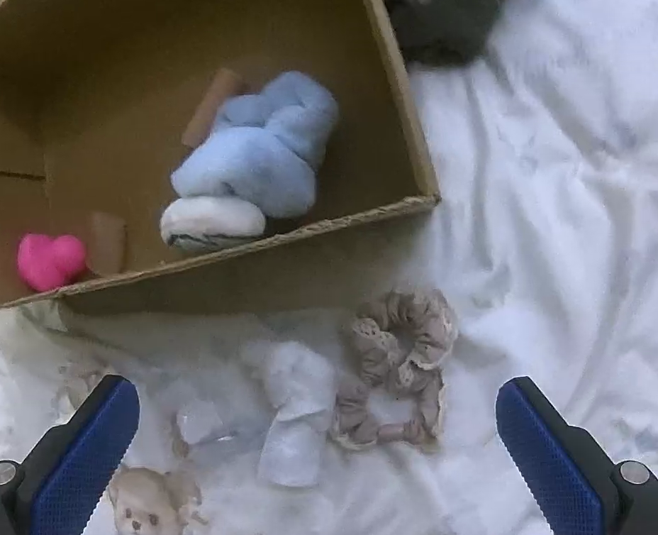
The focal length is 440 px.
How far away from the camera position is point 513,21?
229 mm

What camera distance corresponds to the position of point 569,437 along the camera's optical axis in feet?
0.251

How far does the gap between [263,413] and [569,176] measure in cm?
20.0

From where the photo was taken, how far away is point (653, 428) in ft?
0.494

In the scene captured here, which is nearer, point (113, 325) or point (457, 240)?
point (457, 240)

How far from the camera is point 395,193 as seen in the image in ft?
0.710

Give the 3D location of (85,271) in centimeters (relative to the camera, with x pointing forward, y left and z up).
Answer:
(27.0, 16.9, -0.3)

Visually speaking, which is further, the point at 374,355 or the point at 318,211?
the point at 318,211

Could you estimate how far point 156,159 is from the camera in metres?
0.259

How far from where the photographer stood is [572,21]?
0.701 ft

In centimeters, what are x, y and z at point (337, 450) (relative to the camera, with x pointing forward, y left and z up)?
(19.5, -0.4, -8.7)

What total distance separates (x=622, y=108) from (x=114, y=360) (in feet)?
1.107

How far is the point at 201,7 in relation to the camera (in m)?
0.247

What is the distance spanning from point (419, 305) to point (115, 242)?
0.640ft

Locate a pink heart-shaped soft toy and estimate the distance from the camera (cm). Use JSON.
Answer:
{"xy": [51, 260], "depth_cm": 25.3}

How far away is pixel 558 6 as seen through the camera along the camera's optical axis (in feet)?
0.718

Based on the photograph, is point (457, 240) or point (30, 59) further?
point (30, 59)

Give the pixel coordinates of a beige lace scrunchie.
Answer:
(398, 370)

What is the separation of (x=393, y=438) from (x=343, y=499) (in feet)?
0.128

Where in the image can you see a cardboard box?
(253, 245)

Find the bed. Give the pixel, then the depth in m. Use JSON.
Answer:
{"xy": [643, 192], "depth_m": 0.174}
